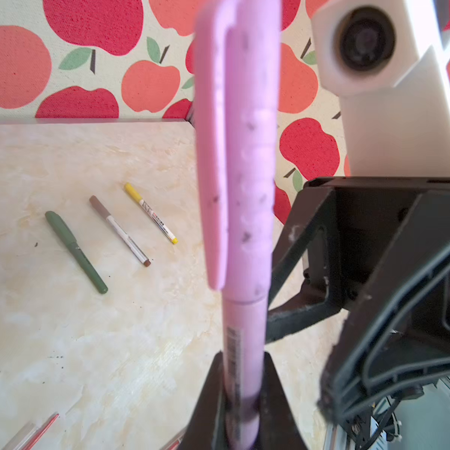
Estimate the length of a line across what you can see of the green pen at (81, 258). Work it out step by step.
Actual span ≈ 13.7 cm
Edges: (48, 211), (105, 292)
Span in the image = √((105 - 48)² + (292 - 211)²) = 99 px
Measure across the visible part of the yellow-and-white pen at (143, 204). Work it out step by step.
Actual span ≈ 14.2 cm
Edges: (125, 184), (177, 242)
Span in the image = √((177 - 125)² + (242 - 184)²) = 78 px
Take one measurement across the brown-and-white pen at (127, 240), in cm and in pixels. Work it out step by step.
Actual span ≈ 14.3 cm
Edges: (90, 197), (149, 265)
Span in the image = √((149 - 90)² + (265 - 197)²) = 90 px
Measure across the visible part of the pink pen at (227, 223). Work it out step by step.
Actual span ≈ 1.5 cm
Edges: (202, 223), (272, 225)
Span in the image = √((272 - 202)² + (225 - 223)²) = 70 px
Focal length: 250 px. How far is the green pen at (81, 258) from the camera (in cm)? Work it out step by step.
Distance = focal length × actual span / span in the image = 250 × 13.7 / 99 = 34.6 cm
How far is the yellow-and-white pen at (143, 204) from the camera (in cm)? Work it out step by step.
Distance = focal length × actual span / span in the image = 250 × 14.2 / 78 = 45.5 cm
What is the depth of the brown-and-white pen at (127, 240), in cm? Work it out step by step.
Distance = focal length × actual span / span in the image = 250 × 14.3 / 90 = 39.7 cm
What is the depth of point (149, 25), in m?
0.545
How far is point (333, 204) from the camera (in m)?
0.129
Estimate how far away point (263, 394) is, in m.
0.071
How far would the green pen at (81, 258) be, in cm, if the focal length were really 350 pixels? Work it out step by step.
Distance = focal length × actual span / span in the image = 350 × 13.7 / 99 = 48.4 cm
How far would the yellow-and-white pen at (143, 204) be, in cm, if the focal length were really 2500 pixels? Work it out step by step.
Distance = focal length × actual span / span in the image = 2500 × 14.2 / 78 = 455.1 cm
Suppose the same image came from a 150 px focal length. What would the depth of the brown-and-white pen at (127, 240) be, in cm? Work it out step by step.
Distance = focal length × actual span / span in the image = 150 × 14.3 / 90 = 23.8 cm
